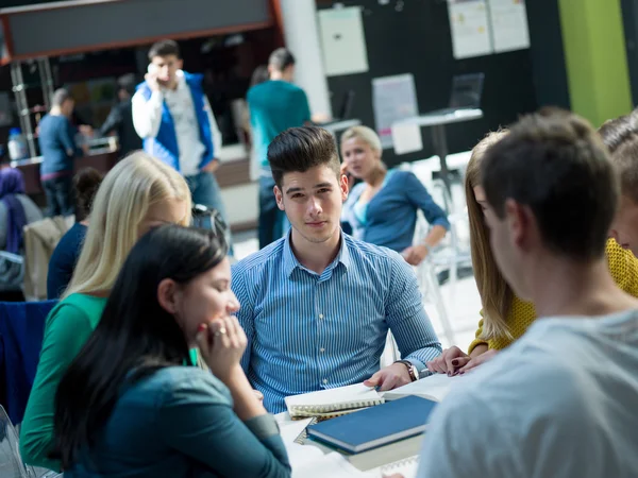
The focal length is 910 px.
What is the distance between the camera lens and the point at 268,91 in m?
6.38

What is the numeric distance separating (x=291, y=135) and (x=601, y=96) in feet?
24.2

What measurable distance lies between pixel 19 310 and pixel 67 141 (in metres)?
6.21

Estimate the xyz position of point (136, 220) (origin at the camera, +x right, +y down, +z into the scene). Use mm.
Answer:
(-409, -42, 2051)

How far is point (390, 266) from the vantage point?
2.54 m

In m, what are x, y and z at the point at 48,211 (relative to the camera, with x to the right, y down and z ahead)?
(-2.69, -0.27, 9.09)

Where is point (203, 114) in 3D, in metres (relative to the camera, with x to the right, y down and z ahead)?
(-0.75, -0.81, 5.96)

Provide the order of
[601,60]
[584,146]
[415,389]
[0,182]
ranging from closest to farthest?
[584,146], [415,389], [0,182], [601,60]

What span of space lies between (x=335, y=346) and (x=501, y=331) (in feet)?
1.48

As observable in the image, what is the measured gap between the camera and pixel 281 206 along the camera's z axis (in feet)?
8.73

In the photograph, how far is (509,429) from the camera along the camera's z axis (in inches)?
41.1

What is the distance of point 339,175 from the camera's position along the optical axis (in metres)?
2.68

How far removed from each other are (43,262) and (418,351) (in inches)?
152

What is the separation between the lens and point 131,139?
8.62 m

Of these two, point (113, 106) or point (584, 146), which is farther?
point (113, 106)

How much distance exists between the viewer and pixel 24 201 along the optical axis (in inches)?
249

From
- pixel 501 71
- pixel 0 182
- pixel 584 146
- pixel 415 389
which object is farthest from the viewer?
pixel 501 71

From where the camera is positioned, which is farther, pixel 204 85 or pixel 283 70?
pixel 204 85

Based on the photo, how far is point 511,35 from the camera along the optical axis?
11211mm

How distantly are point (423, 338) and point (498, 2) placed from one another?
30.2ft

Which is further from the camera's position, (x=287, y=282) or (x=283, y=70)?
(x=283, y=70)

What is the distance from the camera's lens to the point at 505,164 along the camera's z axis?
112cm

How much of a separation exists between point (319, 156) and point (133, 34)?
781cm
